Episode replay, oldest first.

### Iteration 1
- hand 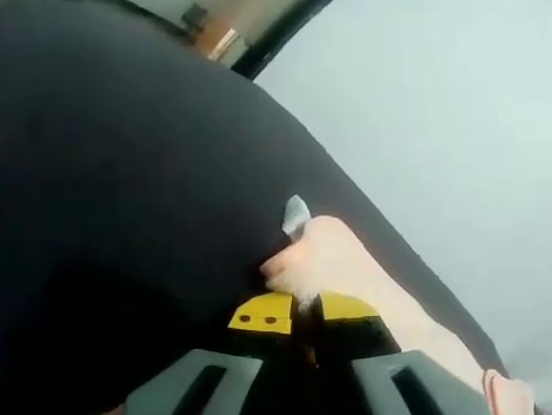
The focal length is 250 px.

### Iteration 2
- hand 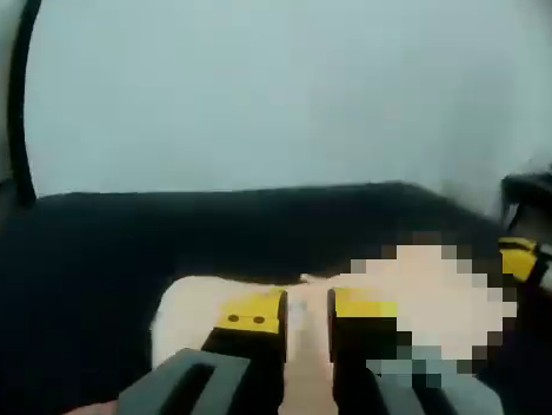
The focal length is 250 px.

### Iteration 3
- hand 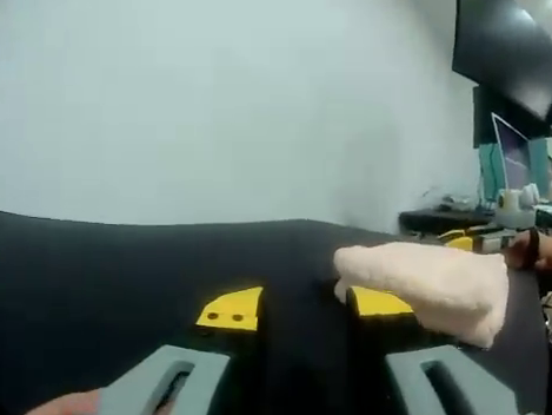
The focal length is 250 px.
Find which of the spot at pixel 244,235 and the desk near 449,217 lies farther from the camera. The desk near 449,217 is farther.
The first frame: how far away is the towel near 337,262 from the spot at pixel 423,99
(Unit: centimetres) approx 58.7 cm
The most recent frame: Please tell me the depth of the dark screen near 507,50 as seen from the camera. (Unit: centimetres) Close to 34.9 cm.
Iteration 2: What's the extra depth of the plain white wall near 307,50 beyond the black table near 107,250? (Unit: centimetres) My estimate is 16.8 cm.
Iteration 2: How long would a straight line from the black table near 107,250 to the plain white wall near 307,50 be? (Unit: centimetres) It's about 61.2 cm.
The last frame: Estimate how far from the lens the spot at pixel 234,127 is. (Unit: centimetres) It's about 66.3 cm away.
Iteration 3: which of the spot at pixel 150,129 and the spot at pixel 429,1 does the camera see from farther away The spot at pixel 429,1, by depth.
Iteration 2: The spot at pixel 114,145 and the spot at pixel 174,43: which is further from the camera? The spot at pixel 114,145 is deeper.
